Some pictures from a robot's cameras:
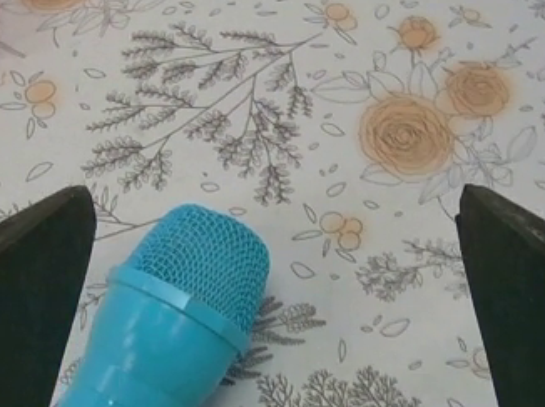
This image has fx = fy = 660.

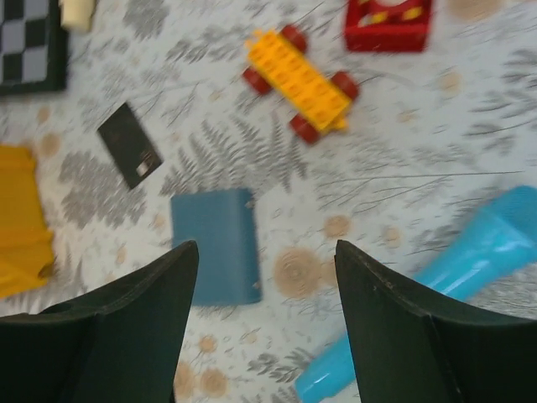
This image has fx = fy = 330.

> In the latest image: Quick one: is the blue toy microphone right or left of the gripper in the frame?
right
